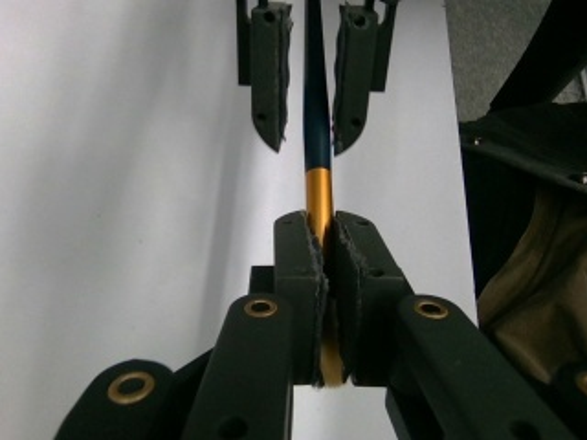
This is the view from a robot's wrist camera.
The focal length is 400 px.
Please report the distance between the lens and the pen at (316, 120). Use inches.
Approx. 4.0 inches
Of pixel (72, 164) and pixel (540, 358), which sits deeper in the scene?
Pixel (540, 358)
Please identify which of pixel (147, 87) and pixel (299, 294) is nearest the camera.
Pixel (299, 294)
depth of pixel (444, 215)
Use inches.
Approx. 7.6 inches
